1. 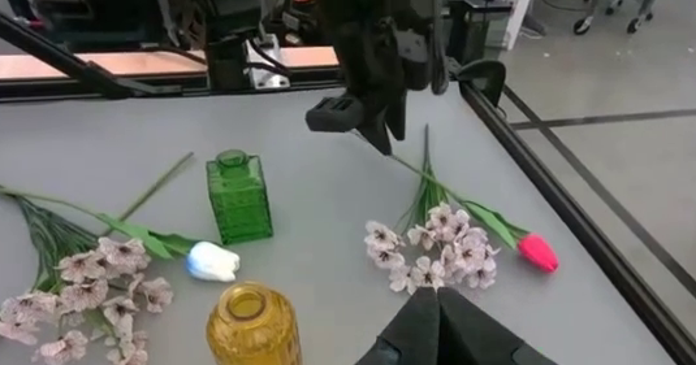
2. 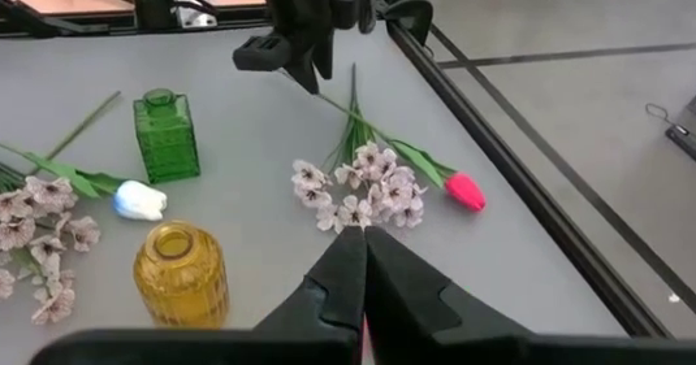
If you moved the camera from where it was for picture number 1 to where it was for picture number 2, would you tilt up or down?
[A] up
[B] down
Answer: [B]
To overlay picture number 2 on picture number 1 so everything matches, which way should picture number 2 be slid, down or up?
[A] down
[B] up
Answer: [A]
